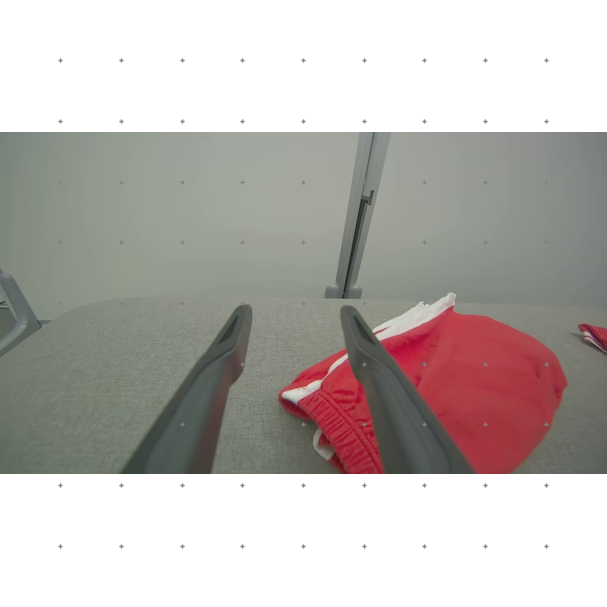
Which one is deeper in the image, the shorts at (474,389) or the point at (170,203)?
the point at (170,203)
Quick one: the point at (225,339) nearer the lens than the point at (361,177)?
yes
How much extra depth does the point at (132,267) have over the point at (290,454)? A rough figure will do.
48 centimetres
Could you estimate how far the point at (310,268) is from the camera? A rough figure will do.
67 centimetres
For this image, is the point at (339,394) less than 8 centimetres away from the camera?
no
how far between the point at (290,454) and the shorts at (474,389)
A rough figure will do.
15 centimetres
